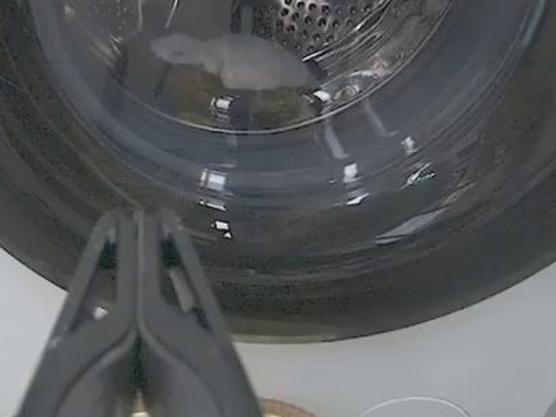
How far is the spot at <77, 181> to the spot at <279, 89>, in m? Tell me briefly.
=> Just about 0.156 metres.
What distance is the spot at <279, 89> from the camera at, in m? Tell me briefly.
=> It's 0.481 metres away.
camera to the spot at <62, 30> distance pls
Use m. Tell me briefly.
=> Estimated at 0.423 metres.
Give me the range from the camera to the spot at <164, 158>. Use m. Tell me briefly.
=> Depth: 0.482 metres.
Which is the more distant of the spot at <30, 58> and the spot at <430, 272>? Tell me briefly.
=> The spot at <430, 272> is further away.
I'd like to know the distance between the spot at <54, 72> and the spot at <430, 272>. Use m. Tell me briefly.
=> Looks like 0.283 metres.
Find the distance between the spot at <62, 30> and the spot at <164, 158>. Use m. Tell me briefly.
=> I'd say 0.116 metres.
